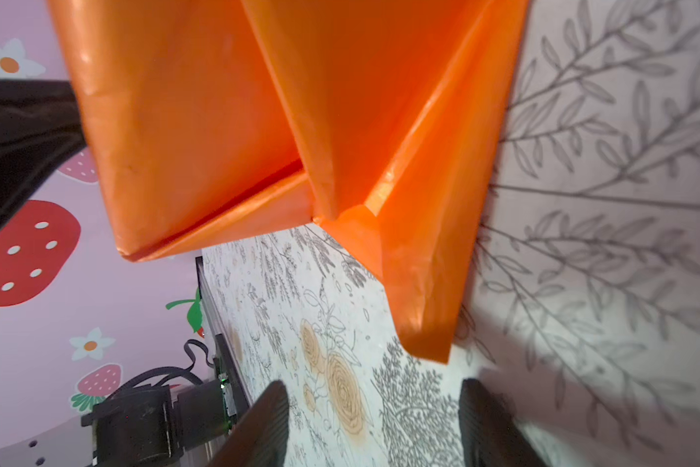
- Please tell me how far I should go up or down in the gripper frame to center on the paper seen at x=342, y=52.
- You'd move 8.5 centimeters up.
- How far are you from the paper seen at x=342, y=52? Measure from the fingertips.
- I'd put it at 8.6 centimeters.
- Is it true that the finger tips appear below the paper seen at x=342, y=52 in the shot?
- Yes.
